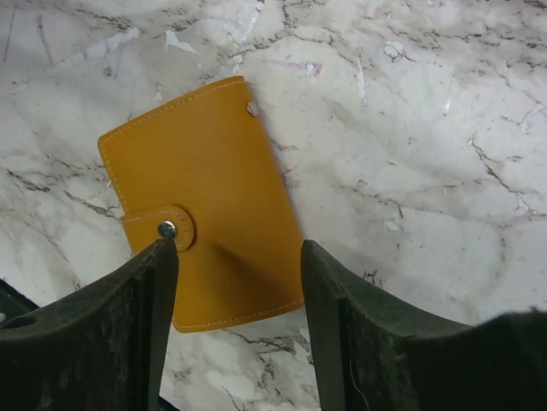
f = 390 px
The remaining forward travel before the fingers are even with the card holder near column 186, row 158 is 43mm.
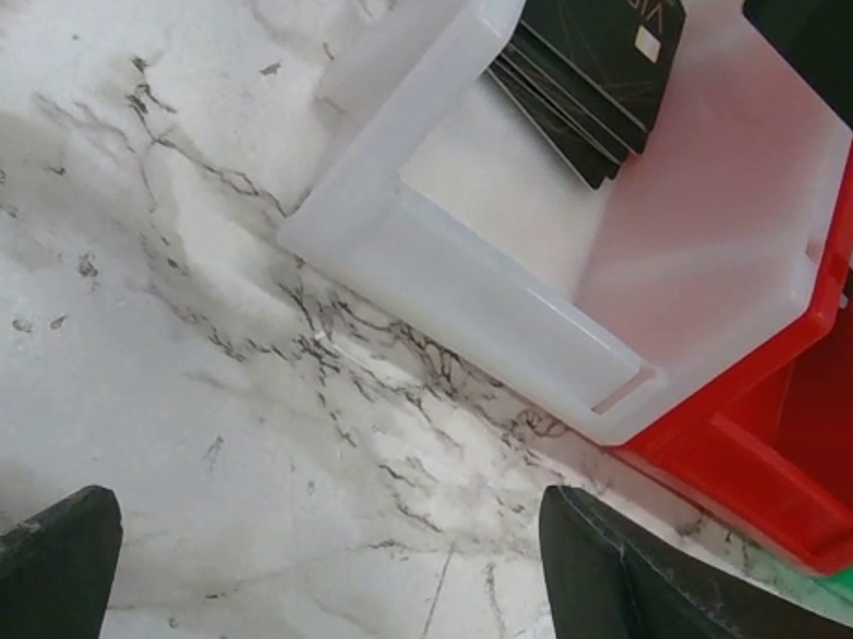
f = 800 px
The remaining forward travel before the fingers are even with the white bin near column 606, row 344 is 71mm.
